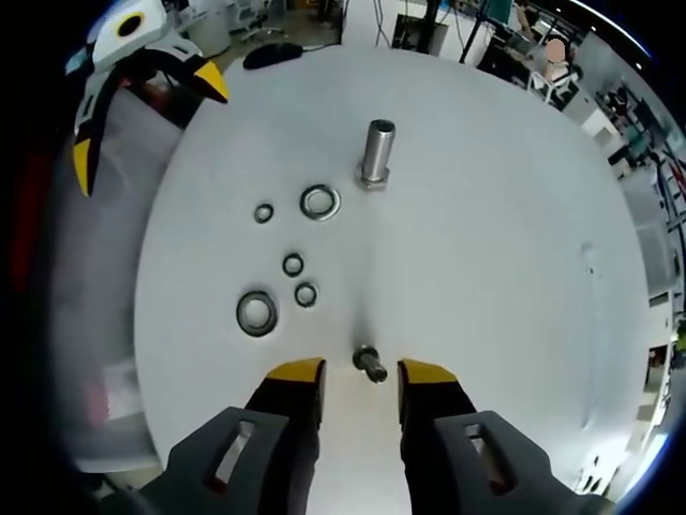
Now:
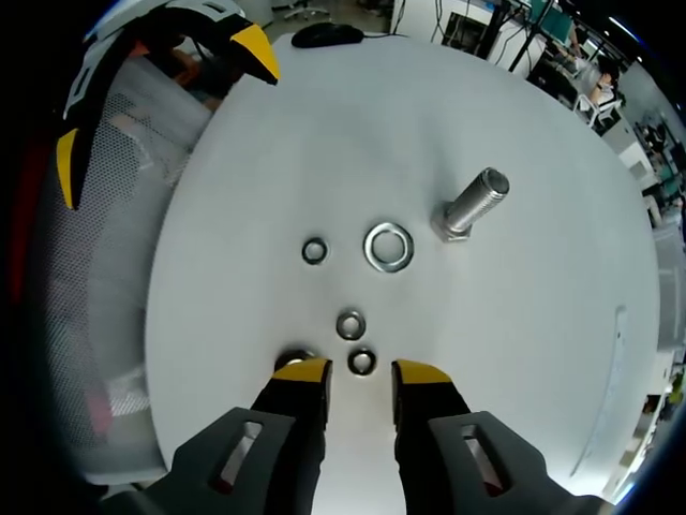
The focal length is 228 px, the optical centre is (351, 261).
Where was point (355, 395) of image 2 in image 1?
[305, 327]
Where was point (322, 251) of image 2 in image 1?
[269, 213]
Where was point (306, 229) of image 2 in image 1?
[256, 198]
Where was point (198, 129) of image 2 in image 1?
[172, 145]
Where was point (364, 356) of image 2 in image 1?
[307, 289]
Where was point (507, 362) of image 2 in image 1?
[453, 289]
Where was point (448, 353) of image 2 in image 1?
[385, 281]
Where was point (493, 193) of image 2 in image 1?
[383, 134]
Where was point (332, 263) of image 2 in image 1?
[277, 220]
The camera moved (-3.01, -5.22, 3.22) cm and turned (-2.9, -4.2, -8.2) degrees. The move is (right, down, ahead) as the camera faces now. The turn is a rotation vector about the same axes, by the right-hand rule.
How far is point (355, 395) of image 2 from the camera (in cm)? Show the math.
Same point in image 1: (305, 327)
Lens distortion: too large to triangulate
Depth by eye ≈ 13.1 cm
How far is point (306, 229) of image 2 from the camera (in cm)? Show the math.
Same point in image 1: (256, 198)
Lens distortion: too large to triangulate
Depth by eye ≈ 15.6 cm
